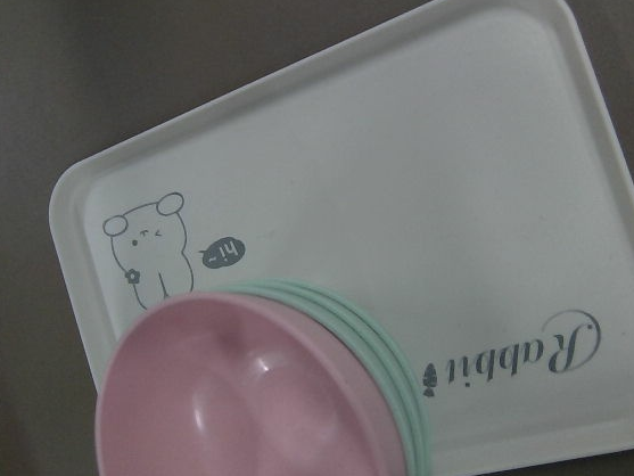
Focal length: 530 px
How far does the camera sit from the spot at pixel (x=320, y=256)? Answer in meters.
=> Roughly 0.283 m.
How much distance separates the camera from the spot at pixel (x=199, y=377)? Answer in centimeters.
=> Around 25.8 cm.
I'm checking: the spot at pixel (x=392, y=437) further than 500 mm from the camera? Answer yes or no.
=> No.
